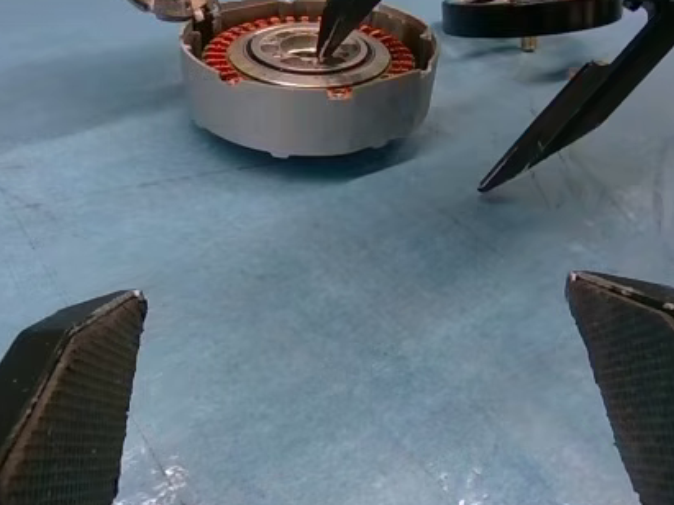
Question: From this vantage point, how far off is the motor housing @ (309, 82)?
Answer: 0.209 m

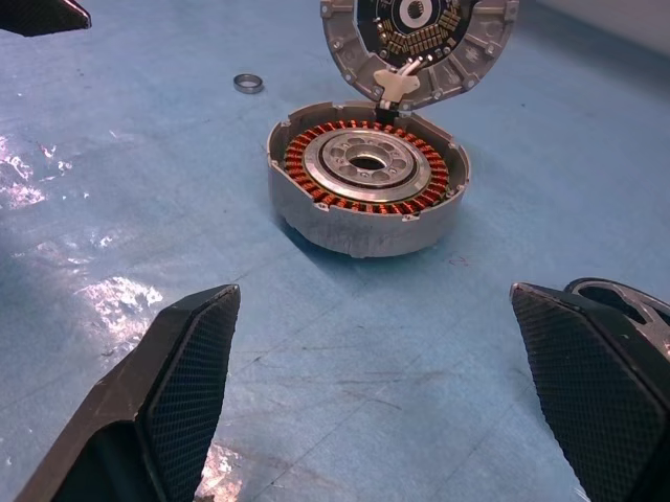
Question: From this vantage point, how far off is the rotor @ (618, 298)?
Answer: 0.170 m

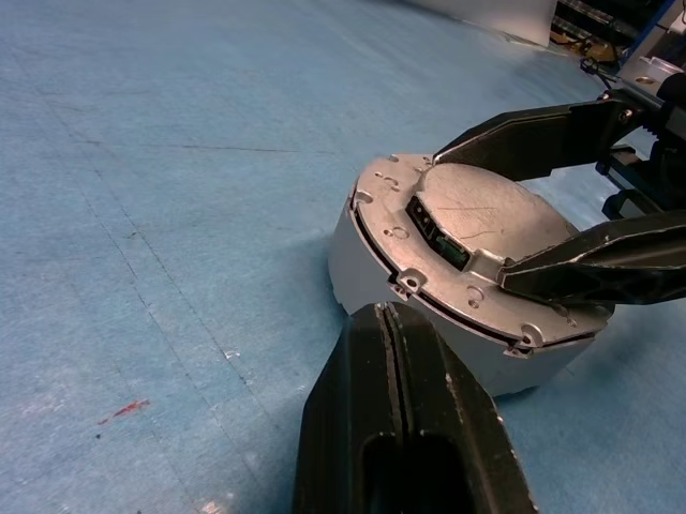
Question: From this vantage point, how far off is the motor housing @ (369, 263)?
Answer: 0.122 m

